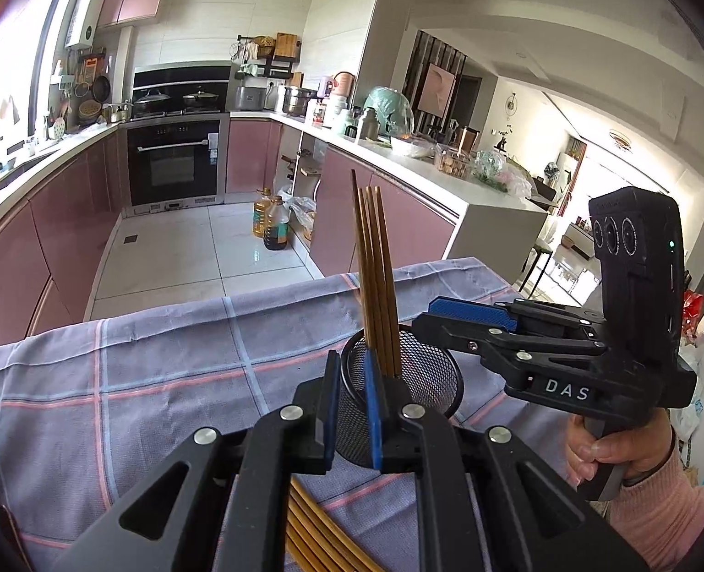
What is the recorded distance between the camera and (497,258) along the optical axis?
2.839 feet

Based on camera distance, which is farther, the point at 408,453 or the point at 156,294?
the point at 156,294

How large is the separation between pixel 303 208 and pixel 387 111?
29.59 inches

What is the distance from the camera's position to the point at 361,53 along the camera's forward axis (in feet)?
4.226

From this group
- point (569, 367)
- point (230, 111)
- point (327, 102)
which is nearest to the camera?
point (569, 367)

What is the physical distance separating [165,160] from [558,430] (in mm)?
2464

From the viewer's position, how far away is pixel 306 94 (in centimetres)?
163.4

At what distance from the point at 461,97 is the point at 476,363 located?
4405mm

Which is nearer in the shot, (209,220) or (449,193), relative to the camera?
(449,193)

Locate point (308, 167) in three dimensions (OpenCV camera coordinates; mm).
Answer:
(-256, -705, 1570)

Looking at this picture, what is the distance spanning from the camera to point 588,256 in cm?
333.6

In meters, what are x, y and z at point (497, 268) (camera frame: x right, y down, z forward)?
(0.521, -0.064, 0.914)

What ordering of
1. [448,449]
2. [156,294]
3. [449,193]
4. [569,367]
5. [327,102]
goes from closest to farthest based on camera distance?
[448,449]
[569,367]
[449,193]
[156,294]
[327,102]

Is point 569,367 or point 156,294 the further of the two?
point 156,294

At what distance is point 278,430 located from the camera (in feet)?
0.231

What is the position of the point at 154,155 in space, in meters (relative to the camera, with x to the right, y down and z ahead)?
(-1.486, -0.986, 1.567)

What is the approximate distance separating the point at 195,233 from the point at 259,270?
64.8 cm

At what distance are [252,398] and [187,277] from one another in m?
1.424

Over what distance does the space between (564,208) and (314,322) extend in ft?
21.451

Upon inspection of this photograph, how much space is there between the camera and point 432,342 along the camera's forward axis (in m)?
0.148

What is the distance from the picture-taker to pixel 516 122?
3.749 metres

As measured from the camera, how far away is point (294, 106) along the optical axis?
168.9 cm

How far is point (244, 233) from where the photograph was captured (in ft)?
6.105
